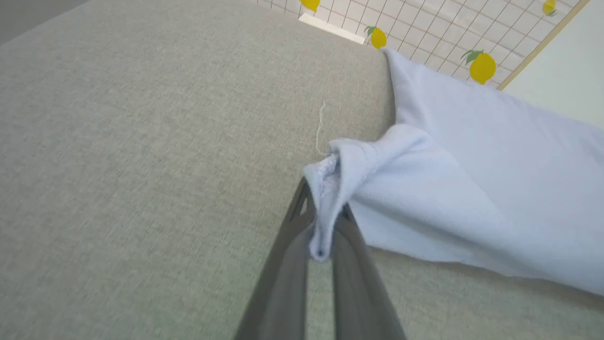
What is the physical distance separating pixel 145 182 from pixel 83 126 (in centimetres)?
7.1

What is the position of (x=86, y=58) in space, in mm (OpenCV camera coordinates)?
(-196, -101, 227)

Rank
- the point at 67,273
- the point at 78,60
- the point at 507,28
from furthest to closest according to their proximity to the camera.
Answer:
the point at 507,28
the point at 78,60
the point at 67,273

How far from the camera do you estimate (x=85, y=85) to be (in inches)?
8.26

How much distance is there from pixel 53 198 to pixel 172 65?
0.480 feet

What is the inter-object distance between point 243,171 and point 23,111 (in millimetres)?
172

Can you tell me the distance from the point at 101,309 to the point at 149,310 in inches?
0.99

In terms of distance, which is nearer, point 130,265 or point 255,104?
point 130,265

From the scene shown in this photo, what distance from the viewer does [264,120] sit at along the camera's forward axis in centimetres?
22.1

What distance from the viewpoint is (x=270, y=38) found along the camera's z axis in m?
0.296

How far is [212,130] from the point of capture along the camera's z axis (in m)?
0.206

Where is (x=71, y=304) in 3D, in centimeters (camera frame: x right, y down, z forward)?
(-12.5, 7.3, 13.7)

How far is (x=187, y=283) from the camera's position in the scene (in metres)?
0.151

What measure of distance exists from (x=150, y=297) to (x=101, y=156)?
10.4cm

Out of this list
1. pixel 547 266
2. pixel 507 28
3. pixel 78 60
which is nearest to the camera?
pixel 547 266

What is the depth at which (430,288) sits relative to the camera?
6.82 inches

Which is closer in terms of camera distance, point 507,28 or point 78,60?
point 78,60

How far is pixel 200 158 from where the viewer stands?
19.2cm

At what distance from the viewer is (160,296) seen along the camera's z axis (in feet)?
0.479

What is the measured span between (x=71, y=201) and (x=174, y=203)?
62mm

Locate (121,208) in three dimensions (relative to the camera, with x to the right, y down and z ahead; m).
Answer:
(-0.115, 0.024, 0.164)

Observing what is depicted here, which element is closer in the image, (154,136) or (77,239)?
(77,239)

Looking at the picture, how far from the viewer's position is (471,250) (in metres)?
0.177
